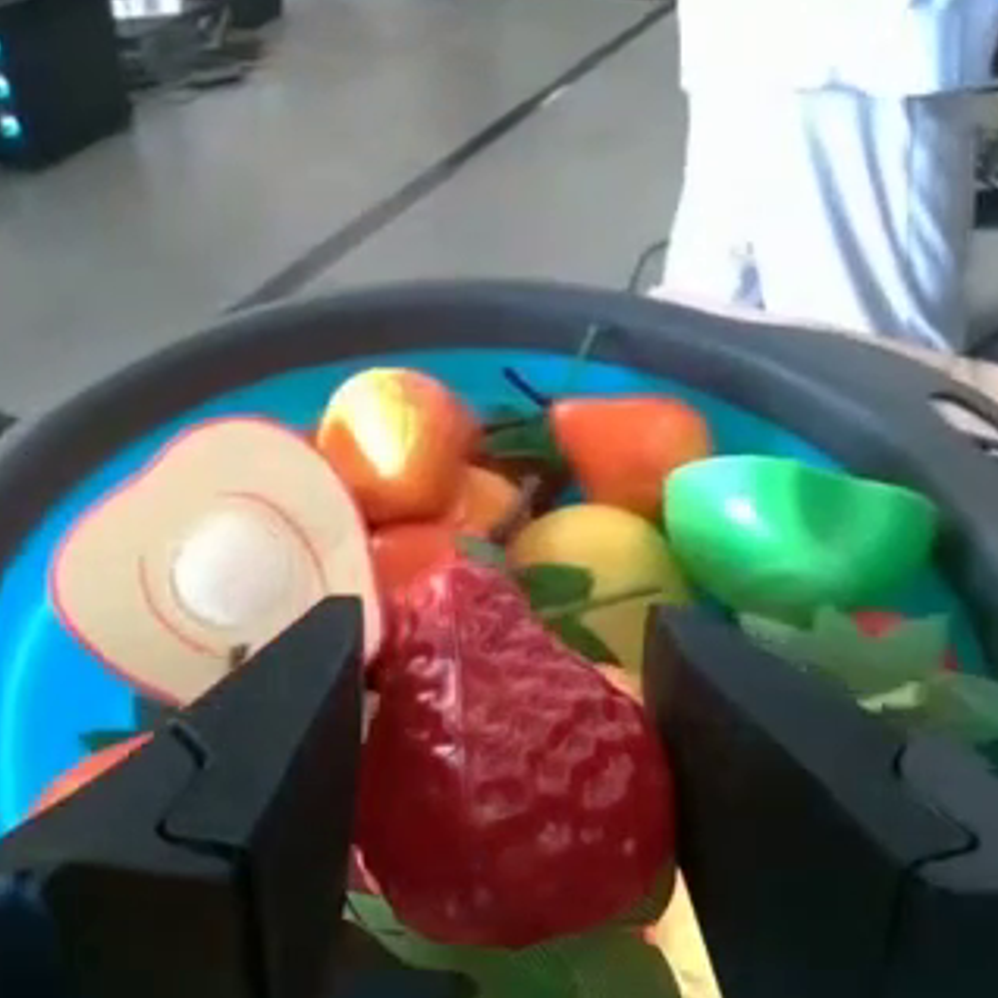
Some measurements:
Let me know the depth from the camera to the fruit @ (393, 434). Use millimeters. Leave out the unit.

204

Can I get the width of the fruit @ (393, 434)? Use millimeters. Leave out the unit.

30

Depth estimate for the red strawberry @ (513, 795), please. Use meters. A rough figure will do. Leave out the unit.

0.09

